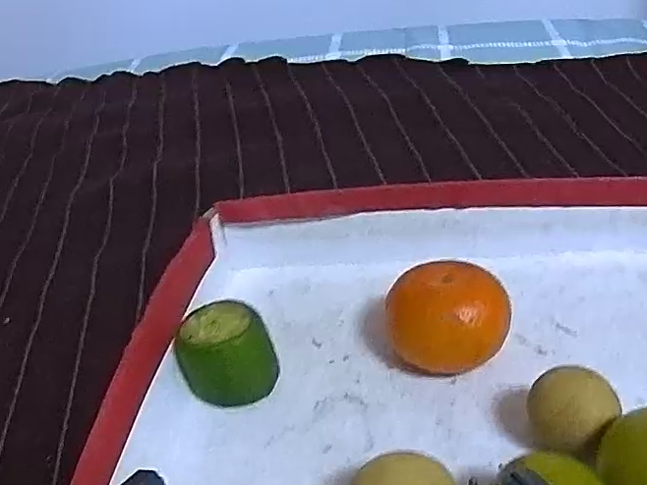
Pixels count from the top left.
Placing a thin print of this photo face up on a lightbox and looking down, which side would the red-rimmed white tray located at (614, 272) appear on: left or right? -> Right
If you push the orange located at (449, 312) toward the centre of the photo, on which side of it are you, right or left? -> Right
